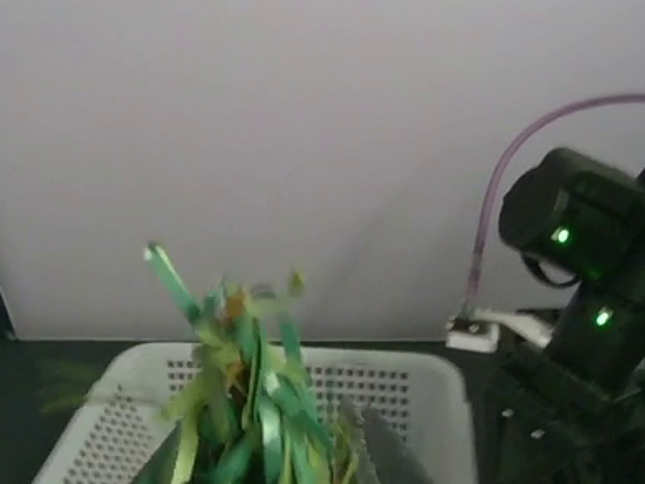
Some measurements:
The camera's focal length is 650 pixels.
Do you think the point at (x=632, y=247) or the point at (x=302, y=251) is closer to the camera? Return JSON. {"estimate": "point at (x=632, y=247)"}
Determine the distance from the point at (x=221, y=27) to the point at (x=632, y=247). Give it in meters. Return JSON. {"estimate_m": 0.478}
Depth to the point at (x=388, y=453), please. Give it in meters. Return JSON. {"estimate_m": 0.073}
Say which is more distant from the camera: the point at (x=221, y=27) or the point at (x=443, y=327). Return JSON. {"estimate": "point at (x=443, y=327)"}
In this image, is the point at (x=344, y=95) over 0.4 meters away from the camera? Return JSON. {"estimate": true}
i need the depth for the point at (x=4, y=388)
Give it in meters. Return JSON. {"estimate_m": 0.794}
